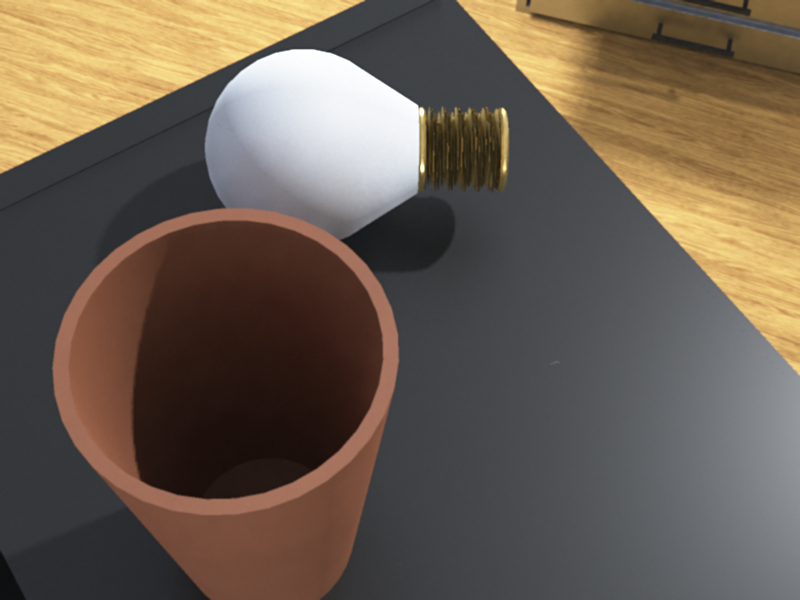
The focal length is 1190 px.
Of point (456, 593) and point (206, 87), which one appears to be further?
point (206, 87)

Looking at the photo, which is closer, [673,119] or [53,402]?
[53,402]

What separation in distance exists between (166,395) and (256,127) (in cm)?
8.5

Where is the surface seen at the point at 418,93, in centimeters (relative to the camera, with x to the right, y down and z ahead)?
(0.6, -7.0, 40.2)

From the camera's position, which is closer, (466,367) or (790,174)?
(466,367)

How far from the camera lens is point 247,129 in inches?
12.91

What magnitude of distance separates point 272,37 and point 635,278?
1.76 meters

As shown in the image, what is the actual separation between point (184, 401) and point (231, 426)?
2.5 centimetres

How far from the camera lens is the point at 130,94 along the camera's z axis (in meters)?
1.98

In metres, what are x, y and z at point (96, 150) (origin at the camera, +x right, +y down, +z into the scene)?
(-0.099, -0.049, 0.387)

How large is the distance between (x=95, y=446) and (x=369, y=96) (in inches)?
5.97

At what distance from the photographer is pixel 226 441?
1.040 ft

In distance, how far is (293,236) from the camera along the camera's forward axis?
9.69 inches

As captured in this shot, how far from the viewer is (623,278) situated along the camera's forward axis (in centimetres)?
36.8

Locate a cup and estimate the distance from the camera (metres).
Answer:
(233, 395), 0.301 metres

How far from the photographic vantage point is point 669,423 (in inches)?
13.53

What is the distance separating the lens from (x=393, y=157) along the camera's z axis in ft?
1.11

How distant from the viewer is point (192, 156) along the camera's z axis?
38.7 cm
